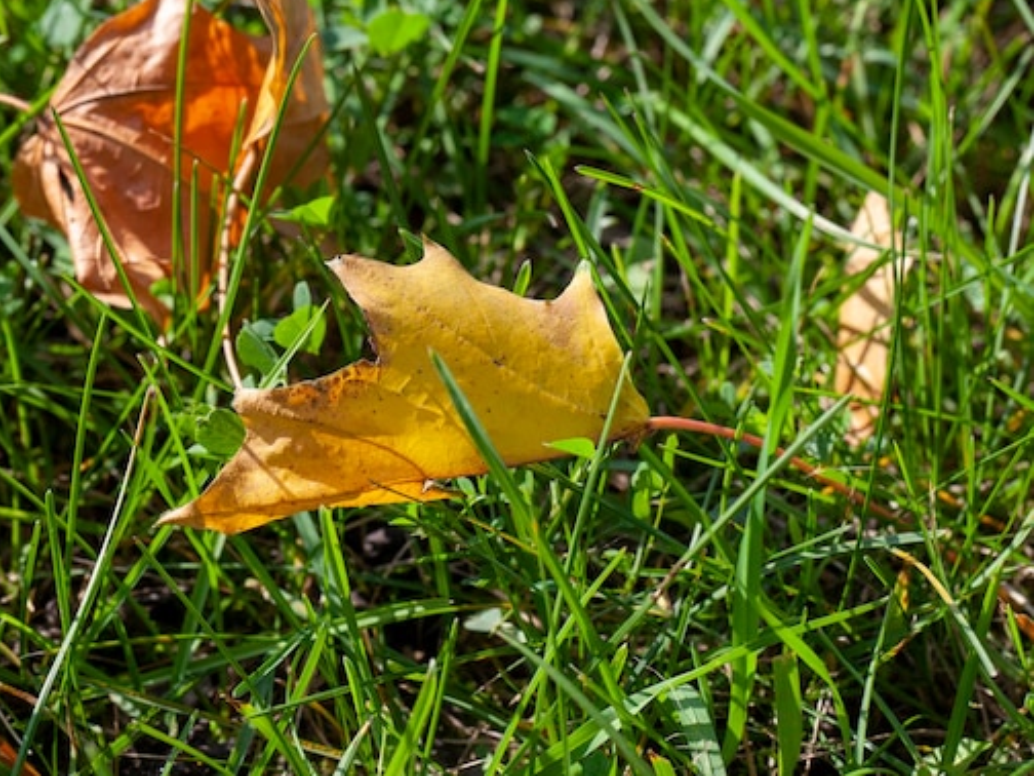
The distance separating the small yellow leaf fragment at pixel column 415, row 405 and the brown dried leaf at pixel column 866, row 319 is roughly 13 cm.
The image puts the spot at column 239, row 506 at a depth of 36 cm.
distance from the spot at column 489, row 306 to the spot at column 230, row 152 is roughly 9 cm
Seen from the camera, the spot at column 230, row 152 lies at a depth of 43 cm.
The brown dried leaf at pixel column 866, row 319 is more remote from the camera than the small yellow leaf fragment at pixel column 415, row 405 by 8 cm.
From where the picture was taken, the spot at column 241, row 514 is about 36 cm away.
